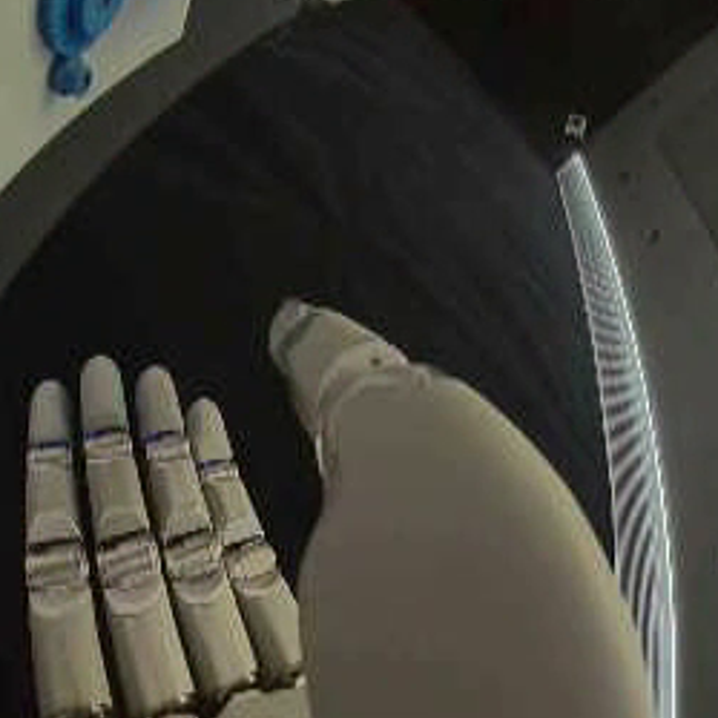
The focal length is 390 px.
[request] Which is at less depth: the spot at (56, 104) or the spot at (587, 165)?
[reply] spot at (56, 104)
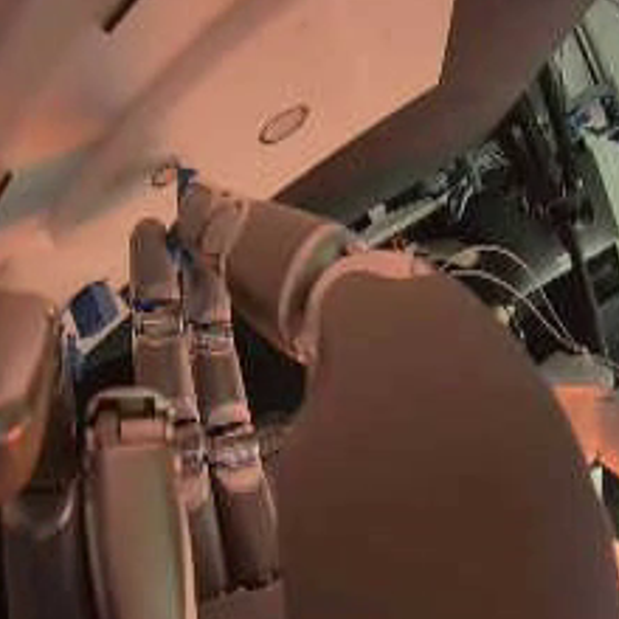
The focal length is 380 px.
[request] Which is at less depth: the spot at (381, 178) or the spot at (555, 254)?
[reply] spot at (381, 178)
